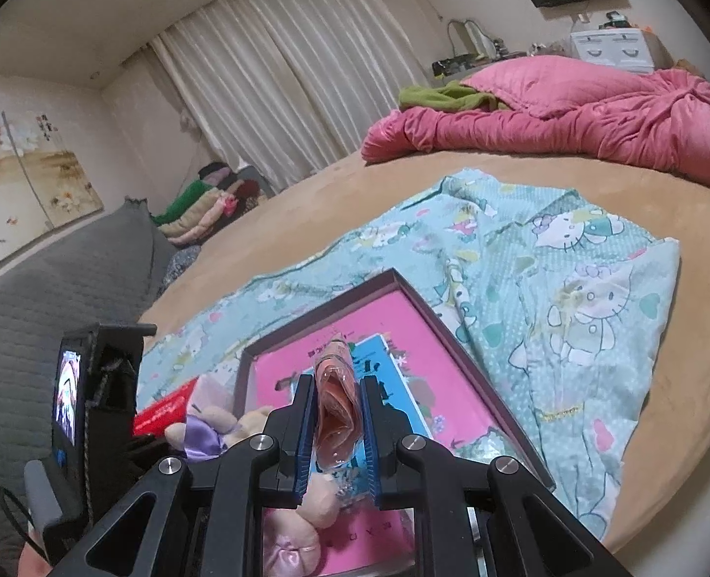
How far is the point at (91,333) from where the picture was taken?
Close to 9.1 cm.

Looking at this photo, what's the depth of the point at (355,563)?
I'd say 13.8 cm.

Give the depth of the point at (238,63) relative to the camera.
I'd estimate 209.8 cm.

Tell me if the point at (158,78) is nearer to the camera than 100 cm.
no

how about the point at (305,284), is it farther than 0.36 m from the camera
yes

